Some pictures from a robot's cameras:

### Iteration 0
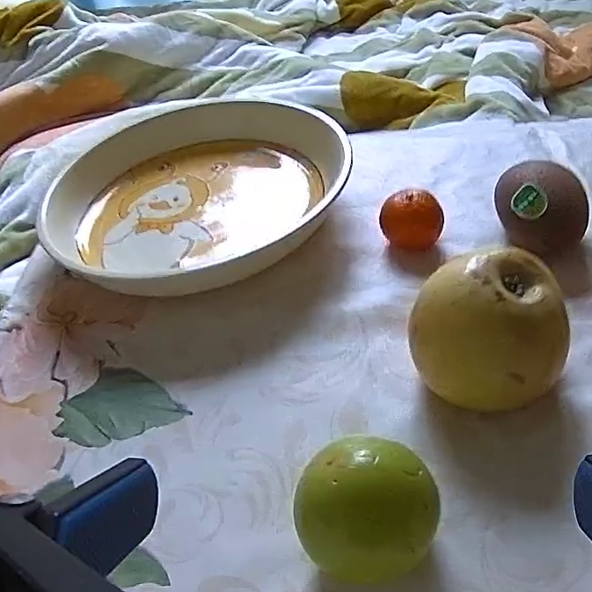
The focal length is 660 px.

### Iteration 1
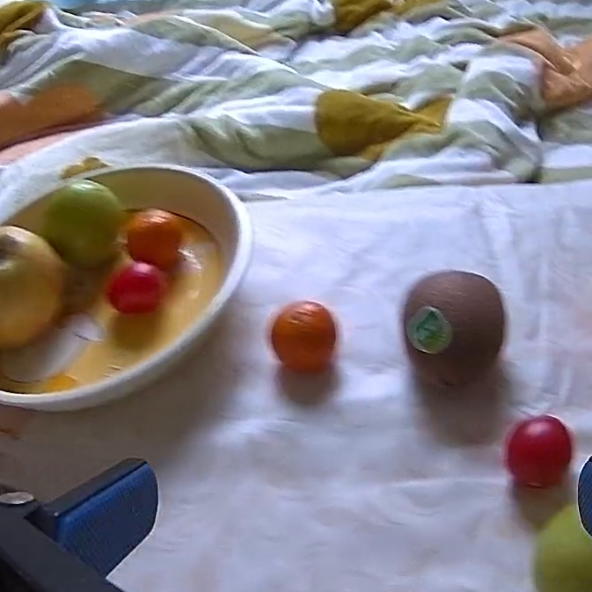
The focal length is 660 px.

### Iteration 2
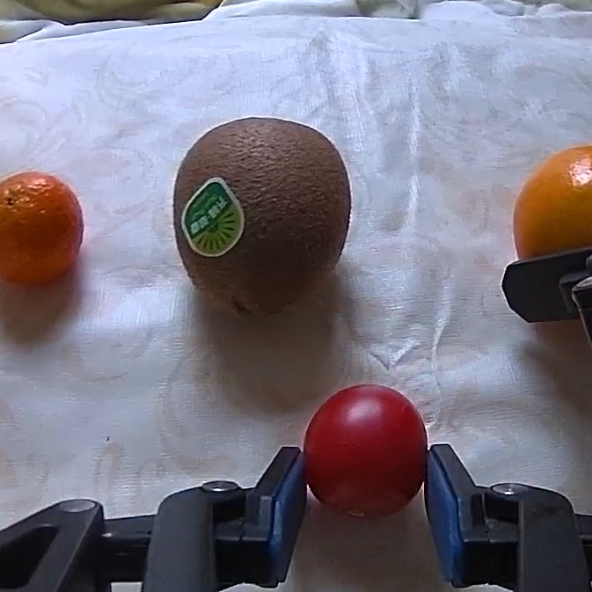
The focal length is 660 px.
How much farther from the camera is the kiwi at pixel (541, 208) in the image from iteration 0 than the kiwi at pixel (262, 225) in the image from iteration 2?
6.5 inches

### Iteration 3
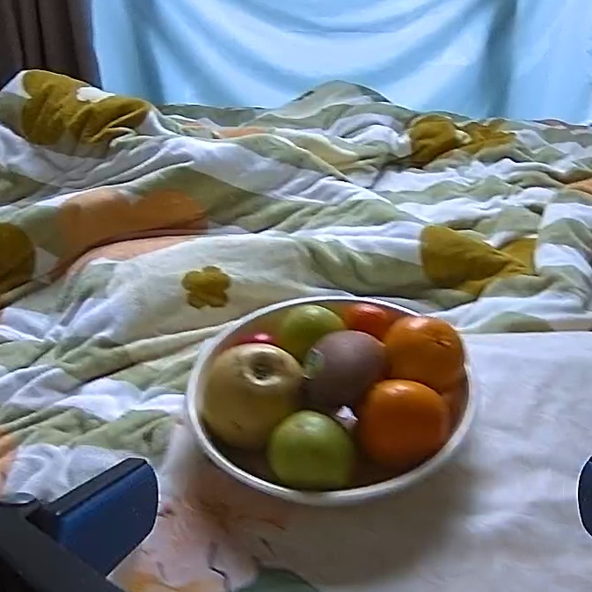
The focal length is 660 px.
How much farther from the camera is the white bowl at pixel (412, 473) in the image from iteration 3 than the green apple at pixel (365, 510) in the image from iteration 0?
6.7 inches
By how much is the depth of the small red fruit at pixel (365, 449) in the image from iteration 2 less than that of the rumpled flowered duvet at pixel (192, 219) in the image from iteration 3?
33.2 inches
